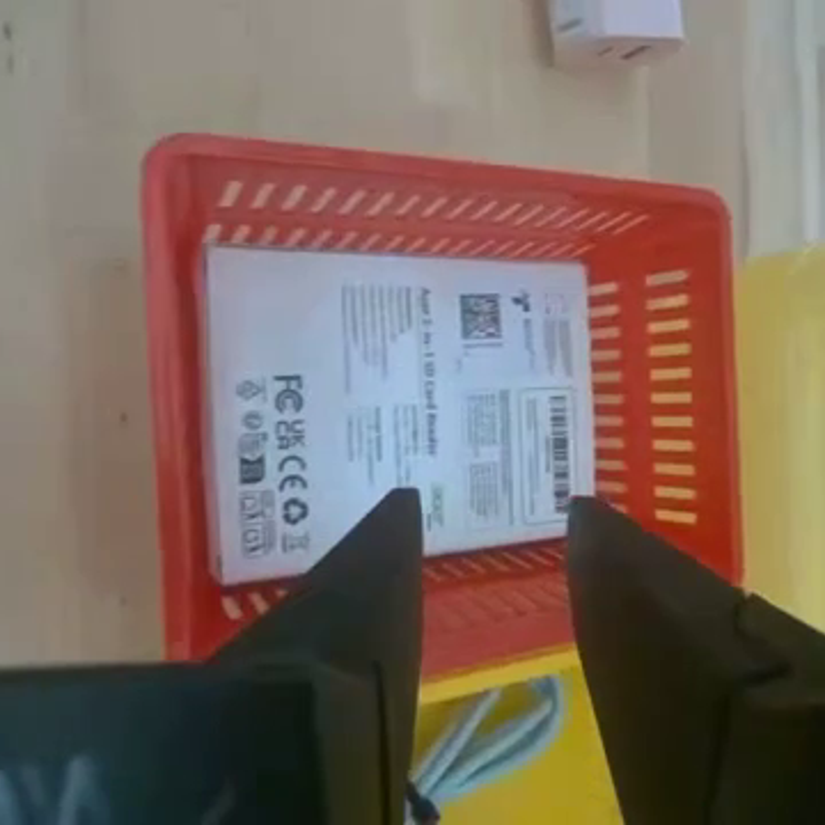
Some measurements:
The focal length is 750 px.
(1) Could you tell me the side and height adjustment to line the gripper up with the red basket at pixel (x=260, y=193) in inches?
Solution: 2.0 in to the left, 1.7 in up
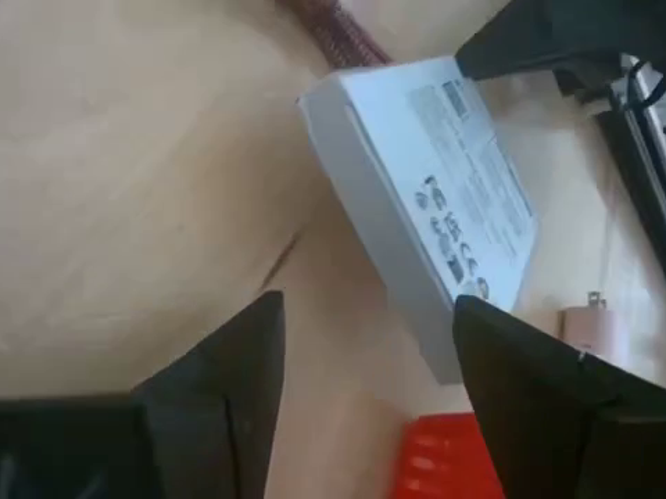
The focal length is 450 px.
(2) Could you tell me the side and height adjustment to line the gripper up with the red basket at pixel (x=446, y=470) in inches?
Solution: 1.1 in to the right, 2.5 in down
